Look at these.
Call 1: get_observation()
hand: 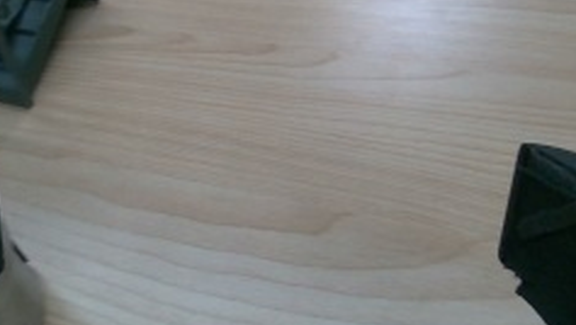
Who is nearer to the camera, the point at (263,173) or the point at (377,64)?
The point at (263,173).
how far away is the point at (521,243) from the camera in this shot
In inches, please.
3.4 inches.
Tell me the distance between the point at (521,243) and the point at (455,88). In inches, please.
7.9 inches.
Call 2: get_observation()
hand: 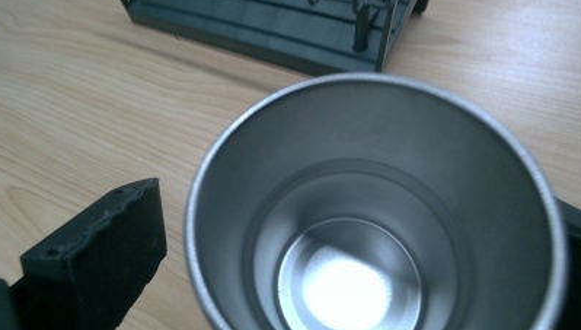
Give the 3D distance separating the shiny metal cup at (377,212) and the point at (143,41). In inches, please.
9.8 inches.
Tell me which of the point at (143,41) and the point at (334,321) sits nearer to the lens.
The point at (334,321).
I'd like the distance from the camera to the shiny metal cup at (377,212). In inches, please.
4.6 inches.
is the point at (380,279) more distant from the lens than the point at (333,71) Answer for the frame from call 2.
No.
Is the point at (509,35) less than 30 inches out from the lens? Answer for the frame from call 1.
Yes.
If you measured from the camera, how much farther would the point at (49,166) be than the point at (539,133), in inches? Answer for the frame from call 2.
1.5 inches.
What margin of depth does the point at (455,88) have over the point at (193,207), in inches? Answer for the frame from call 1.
1.8 inches.
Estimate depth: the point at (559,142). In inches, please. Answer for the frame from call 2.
6.4 inches.
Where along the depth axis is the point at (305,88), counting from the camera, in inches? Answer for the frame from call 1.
10.8 inches.
